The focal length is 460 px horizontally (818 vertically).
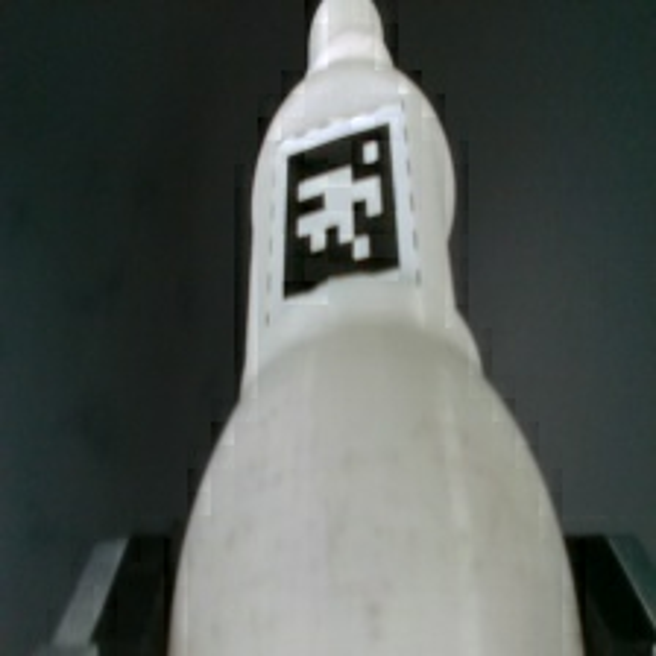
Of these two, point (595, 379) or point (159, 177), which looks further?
point (595, 379)

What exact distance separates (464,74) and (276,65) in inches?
3.51

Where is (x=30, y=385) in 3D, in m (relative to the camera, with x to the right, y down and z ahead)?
(-0.116, 0.013, 0.179)

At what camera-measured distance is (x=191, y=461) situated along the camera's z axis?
189 mm

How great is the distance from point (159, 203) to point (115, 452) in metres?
0.06

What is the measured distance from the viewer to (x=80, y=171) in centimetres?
18.6

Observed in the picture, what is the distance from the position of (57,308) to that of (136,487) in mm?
50

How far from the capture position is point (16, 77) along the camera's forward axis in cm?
18.3

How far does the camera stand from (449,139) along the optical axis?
8.57 inches

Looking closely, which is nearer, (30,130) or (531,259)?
(30,130)

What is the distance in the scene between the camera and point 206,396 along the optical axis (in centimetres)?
19.1

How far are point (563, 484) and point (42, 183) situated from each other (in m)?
0.24

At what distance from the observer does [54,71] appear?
0.610 ft

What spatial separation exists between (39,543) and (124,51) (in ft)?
0.38

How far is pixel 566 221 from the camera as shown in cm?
22.9

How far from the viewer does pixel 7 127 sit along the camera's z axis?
18.2 cm

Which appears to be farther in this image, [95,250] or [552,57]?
[552,57]

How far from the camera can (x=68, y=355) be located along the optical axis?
18.2cm

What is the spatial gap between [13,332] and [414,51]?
18.1 centimetres

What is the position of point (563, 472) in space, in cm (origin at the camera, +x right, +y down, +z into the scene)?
(11.0, 4.0, 22.1)

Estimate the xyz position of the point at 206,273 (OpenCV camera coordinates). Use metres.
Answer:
(-0.053, -0.012, 0.194)
